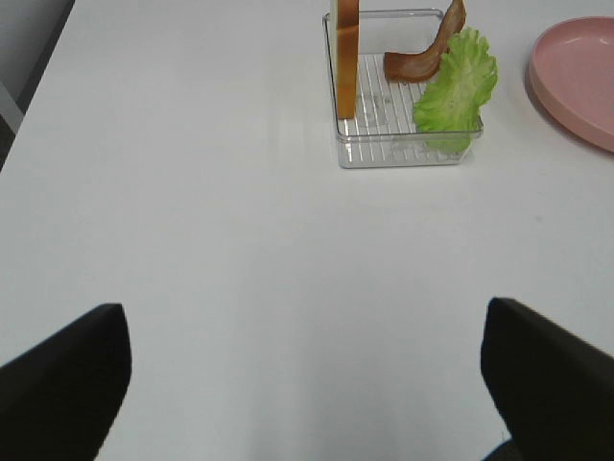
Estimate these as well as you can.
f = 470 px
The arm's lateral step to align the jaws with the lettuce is 6.0 inches right.
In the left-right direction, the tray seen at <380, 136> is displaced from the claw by 2.8 inches right.
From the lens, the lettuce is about 19.2 inches away.
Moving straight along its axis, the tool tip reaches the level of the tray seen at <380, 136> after 12.5 inches.
